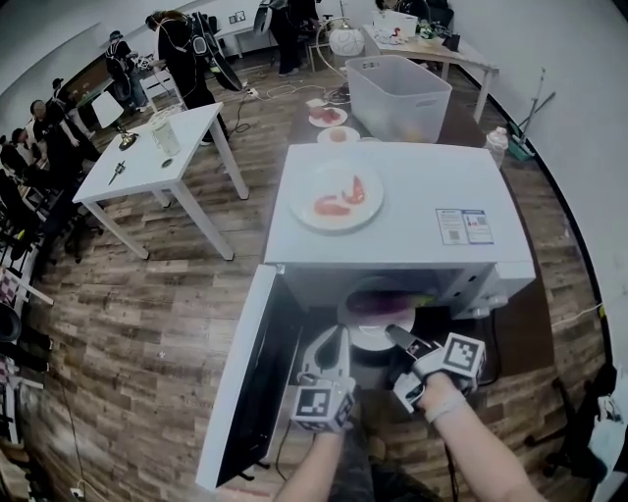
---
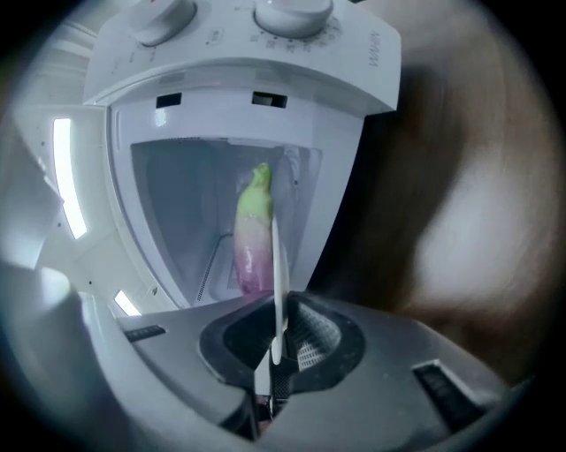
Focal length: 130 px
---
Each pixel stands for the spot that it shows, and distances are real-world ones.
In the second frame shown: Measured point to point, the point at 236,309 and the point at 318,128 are 13.8 centimetres apart.
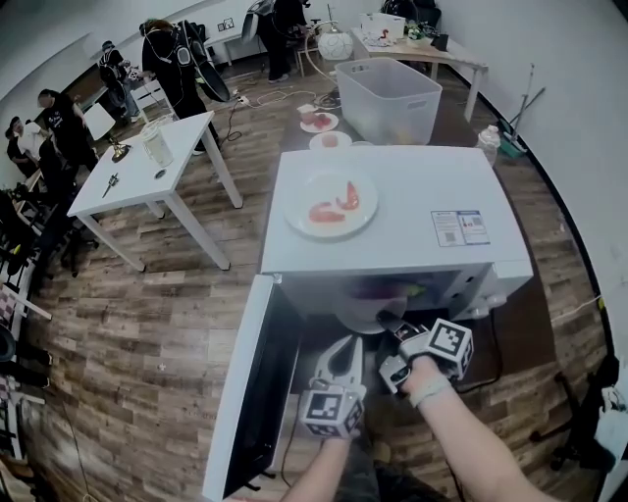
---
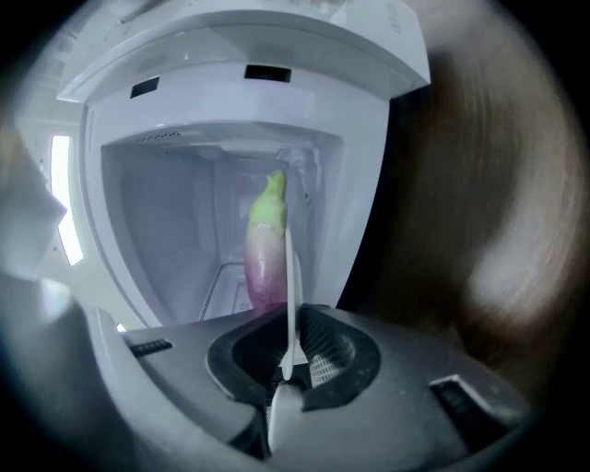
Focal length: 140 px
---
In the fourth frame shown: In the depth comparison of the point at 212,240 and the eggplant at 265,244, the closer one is the eggplant at 265,244.
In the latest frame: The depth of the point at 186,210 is 19.8 centimetres.
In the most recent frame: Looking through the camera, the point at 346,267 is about 11.3 centimetres away.
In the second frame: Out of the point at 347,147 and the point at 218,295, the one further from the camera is the point at 218,295.
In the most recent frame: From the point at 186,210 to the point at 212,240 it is 13.9 centimetres.
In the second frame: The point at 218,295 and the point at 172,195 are 22.0 centimetres apart.
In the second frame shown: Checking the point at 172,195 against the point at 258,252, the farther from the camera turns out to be the point at 172,195.
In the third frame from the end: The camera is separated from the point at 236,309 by 6.8 centimetres.
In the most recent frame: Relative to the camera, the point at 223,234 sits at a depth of 35.1 centimetres.
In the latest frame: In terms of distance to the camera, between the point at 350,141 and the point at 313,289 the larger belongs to the point at 313,289.
